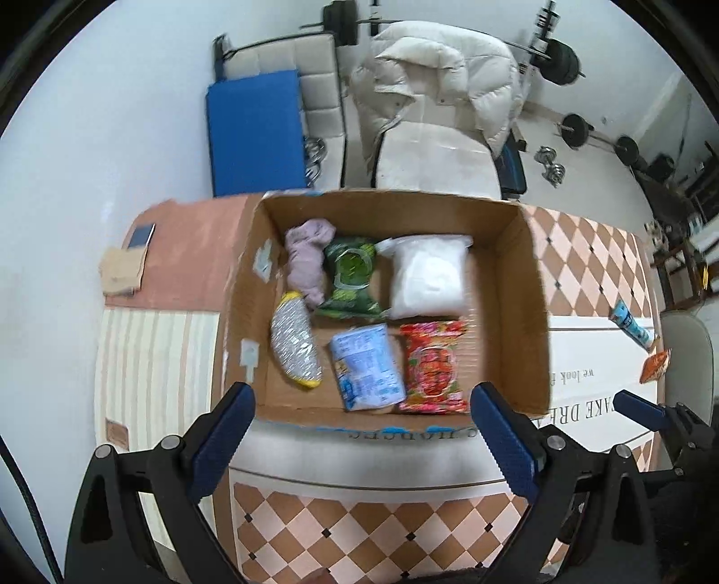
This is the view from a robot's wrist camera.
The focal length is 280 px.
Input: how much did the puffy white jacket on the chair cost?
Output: i can't tell what the jacket cost from a photo.
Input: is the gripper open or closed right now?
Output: it looks open
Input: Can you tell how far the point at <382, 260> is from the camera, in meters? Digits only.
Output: 0.378
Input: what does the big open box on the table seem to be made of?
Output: it seems to be made of brown cardboard.
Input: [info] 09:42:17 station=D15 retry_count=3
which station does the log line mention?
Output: the log line gives the station as D15.
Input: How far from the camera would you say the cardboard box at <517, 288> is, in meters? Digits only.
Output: 0.305
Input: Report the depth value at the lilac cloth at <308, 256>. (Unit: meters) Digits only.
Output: 0.331
